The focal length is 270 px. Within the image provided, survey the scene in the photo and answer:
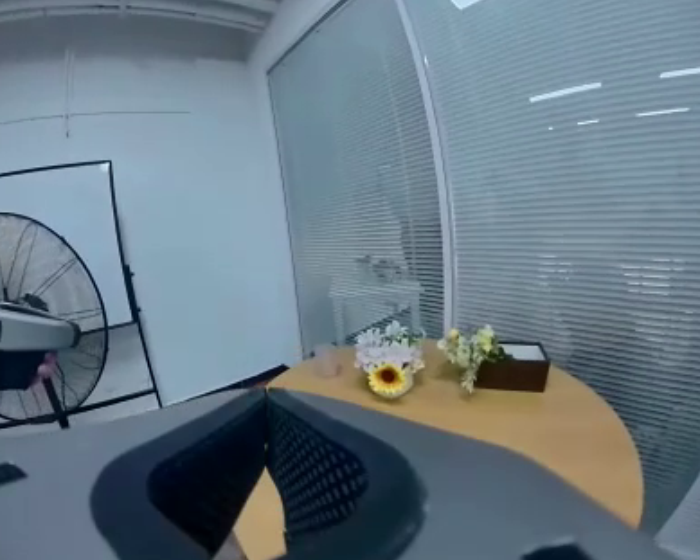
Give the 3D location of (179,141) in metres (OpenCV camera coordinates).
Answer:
(-1.106, -0.948, 1.444)

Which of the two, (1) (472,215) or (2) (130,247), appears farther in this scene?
(2) (130,247)

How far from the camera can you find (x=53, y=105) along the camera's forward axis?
819mm

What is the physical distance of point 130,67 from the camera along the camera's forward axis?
111.9 centimetres

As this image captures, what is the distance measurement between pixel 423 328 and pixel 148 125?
6.699 feet

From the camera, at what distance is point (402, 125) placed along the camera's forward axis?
1126 mm

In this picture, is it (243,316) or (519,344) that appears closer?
(519,344)

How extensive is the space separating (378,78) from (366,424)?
143.2 cm

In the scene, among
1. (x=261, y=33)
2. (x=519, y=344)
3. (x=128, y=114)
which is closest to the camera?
(x=519, y=344)

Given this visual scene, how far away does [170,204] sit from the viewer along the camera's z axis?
145.6 cm

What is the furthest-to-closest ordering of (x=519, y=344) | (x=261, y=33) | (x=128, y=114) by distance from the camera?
(x=261, y=33)
(x=128, y=114)
(x=519, y=344)

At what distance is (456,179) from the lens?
3.406ft

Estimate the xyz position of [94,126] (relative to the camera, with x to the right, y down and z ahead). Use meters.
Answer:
(-1.523, -0.967, 1.043)

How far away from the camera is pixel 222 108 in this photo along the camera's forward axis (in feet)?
5.334

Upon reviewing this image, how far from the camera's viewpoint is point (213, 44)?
4.919 ft

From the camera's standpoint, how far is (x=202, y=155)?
1.571 meters

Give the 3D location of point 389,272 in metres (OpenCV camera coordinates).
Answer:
(0.196, -0.035, 1.376)

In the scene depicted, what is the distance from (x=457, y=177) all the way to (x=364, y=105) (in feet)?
1.940

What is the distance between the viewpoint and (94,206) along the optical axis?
962 millimetres

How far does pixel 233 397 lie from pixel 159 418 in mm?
31

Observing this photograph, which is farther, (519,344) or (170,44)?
(170,44)

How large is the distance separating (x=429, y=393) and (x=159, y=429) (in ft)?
2.763

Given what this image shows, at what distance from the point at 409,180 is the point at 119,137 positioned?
5.710 feet
